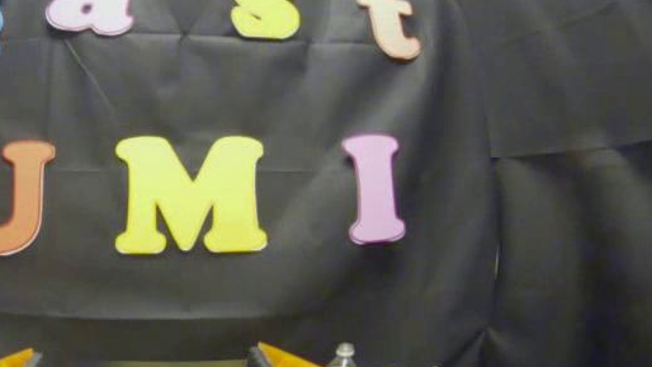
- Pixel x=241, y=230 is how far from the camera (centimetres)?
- It's about 94.5 cm away.
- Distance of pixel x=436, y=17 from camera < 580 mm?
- No.
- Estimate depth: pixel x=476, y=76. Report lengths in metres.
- About 1.306 m.
